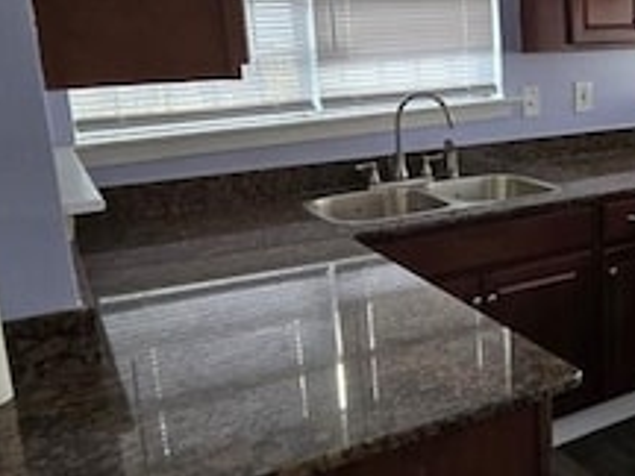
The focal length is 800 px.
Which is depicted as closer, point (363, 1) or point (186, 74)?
point (186, 74)

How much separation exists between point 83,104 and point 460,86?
4.19 ft

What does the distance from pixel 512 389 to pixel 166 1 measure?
90cm

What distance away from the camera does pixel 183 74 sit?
5.00 ft

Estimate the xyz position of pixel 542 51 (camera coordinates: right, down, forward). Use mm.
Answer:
(856, -717, 2937)

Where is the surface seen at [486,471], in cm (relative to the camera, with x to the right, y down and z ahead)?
(27, 37, 125)

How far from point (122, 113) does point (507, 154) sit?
4.50 ft

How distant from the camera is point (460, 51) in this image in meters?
3.00

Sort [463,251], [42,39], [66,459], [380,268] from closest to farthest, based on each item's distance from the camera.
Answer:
[66,459], [42,39], [380,268], [463,251]

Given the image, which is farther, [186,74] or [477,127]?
[477,127]

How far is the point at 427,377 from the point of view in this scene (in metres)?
1.22

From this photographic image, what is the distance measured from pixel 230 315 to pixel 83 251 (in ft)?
2.64

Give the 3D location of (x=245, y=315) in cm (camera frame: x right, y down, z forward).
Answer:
(-12, 15, 163)

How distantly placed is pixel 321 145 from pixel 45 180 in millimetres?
1627

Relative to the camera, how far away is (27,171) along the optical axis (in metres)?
1.33

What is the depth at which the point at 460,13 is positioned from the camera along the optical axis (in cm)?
296

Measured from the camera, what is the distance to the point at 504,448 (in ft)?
4.12

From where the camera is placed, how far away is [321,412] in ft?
3.80

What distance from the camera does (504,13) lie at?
301cm

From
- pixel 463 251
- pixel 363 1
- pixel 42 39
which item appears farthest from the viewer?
pixel 363 1

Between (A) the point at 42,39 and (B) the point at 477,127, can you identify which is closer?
(A) the point at 42,39

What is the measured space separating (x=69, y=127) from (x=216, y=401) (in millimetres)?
1599

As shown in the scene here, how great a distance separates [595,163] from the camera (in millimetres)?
3030
